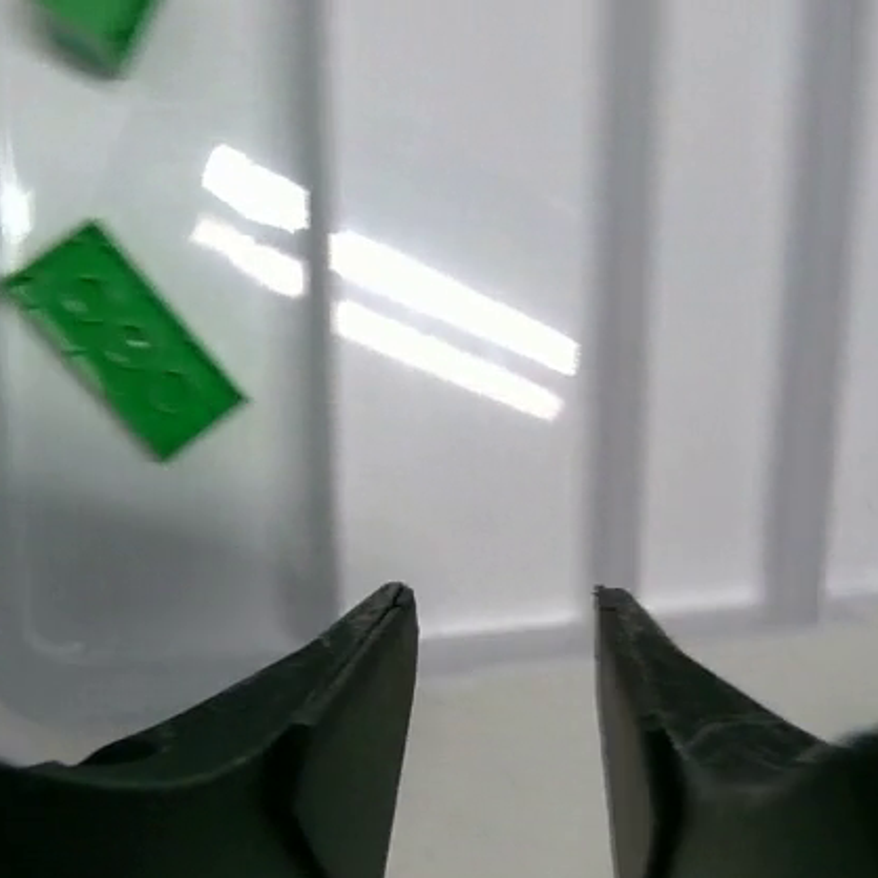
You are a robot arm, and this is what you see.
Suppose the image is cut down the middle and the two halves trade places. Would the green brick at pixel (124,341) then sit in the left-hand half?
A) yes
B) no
B

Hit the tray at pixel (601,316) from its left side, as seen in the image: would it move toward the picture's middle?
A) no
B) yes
A

